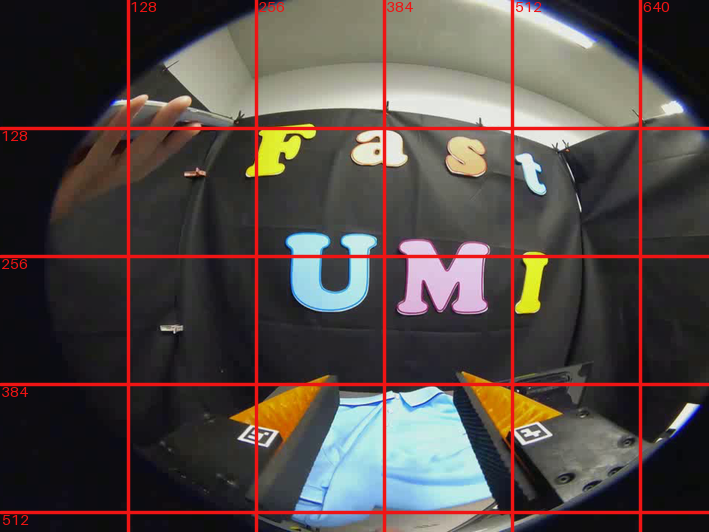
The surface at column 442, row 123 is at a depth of 90.2 centimetres.
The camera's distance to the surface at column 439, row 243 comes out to 85.8 centimetres.
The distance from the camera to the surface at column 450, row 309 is 83.5 centimetres.
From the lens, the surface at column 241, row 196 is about 86.5 centimetres away.
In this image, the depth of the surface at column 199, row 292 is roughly 81.3 centimetres.
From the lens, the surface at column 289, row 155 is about 88.2 centimetres away.
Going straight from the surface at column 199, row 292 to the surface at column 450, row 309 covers 98.0 centimetres.
